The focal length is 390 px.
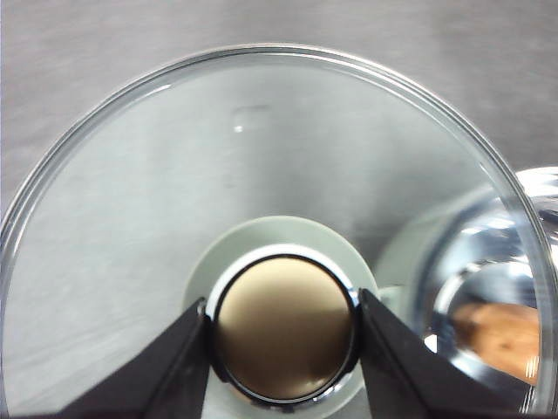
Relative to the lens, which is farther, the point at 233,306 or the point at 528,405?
the point at 528,405

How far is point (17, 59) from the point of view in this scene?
45.4 centimetres

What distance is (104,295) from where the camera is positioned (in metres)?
0.39

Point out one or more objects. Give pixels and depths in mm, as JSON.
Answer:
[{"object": "potato", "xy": [501, 337], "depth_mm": 296}]

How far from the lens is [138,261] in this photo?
401 mm

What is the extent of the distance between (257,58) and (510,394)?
310 millimetres

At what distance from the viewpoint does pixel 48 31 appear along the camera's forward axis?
0.46 m

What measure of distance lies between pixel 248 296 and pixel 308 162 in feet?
1.07

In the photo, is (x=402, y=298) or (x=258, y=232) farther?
(x=402, y=298)

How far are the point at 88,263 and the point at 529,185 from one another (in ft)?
1.33

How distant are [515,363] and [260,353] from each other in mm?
261

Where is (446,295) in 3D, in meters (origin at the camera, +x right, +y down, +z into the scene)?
(0.128, 0.071, 0.326)

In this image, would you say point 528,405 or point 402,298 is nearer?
point 528,405

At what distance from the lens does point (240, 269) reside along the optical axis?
10.9cm

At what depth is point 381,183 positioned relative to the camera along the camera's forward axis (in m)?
0.42

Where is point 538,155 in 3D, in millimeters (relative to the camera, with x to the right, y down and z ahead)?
(263, -56, 422)

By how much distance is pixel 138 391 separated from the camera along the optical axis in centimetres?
7.8

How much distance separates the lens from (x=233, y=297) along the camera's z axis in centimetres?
10.7
